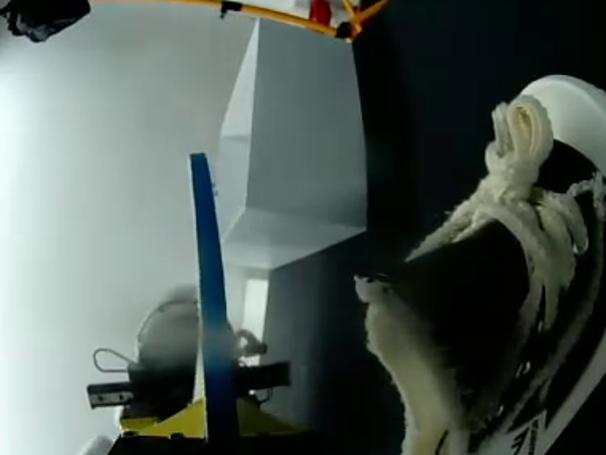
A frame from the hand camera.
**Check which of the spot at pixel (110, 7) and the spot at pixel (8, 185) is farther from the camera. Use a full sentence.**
For the spot at pixel (110, 7) versus the spot at pixel (8, 185), the deeper object is the spot at pixel (110, 7).

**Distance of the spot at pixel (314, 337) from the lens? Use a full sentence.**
From the look of it, the spot at pixel (314, 337) is 0.46 m from the camera.

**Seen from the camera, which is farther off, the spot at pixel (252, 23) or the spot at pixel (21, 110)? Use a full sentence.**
Of the spot at pixel (252, 23) and the spot at pixel (21, 110), the one with the larger depth is the spot at pixel (252, 23).

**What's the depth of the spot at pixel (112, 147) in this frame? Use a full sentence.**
Looking through the camera, the spot at pixel (112, 147) is about 1.43 m away.

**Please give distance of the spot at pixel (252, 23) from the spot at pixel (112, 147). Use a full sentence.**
distance from the spot at pixel (252, 23) to the spot at pixel (112, 147) is roughly 1.19 m

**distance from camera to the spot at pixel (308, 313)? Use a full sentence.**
The range from the camera to the spot at pixel (308, 313) is 0.49 m.

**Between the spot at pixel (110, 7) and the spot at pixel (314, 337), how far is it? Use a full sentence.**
The distance of the spot at pixel (314, 337) from the spot at pixel (110, 7) is about 2.31 m.

